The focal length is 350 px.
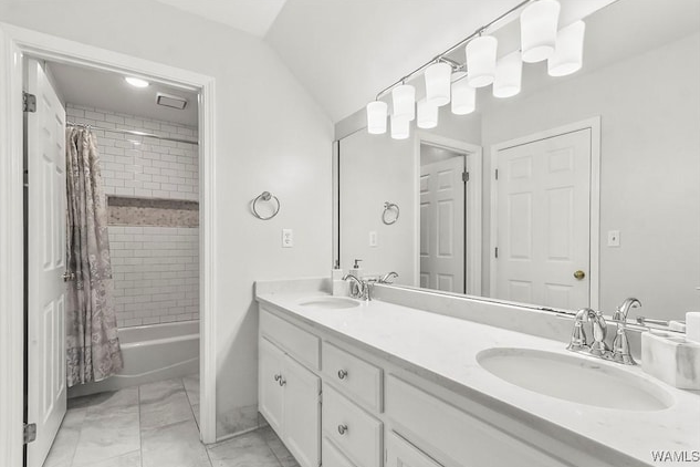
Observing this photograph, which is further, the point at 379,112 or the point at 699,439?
the point at 379,112

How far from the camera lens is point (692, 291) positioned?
0.92 m

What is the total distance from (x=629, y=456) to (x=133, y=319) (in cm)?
370

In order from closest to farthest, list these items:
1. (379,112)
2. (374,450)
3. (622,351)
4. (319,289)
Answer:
(622,351)
(374,450)
(379,112)
(319,289)

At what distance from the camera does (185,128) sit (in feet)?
11.7

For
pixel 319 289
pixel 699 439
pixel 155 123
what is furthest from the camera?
pixel 155 123

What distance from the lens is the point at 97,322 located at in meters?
2.54

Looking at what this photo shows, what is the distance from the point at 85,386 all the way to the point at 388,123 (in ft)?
9.22

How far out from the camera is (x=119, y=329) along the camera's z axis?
3.18 meters

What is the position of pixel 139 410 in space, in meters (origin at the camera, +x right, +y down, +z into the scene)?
(-1.40, 1.17, 2.35)

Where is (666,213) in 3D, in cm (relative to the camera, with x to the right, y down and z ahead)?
(86, -6, 96)

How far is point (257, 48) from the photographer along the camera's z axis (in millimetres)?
2156

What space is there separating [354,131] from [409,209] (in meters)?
0.74

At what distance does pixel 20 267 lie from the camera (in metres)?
1.56

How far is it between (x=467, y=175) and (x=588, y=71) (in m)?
0.51

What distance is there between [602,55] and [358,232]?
1.45 m

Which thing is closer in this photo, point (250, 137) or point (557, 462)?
point (557, 462)

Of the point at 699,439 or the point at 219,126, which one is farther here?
the point at 219,126

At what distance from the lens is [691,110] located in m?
0.91

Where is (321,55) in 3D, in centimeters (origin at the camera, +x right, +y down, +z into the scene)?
(-17, -105, 208)

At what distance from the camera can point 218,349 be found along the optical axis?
2.03 meters

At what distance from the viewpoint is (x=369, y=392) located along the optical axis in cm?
114

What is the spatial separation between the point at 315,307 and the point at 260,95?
4.31 ft
